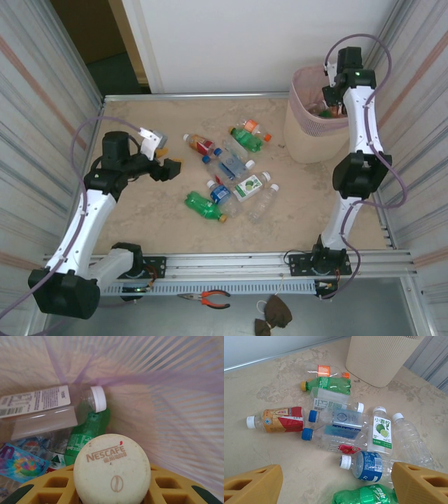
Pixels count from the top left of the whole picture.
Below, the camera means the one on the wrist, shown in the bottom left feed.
Query: Please estimate the fingertips' distance from the cream-capped bottle @ (112, 470).
Result: Approx. 42 mm
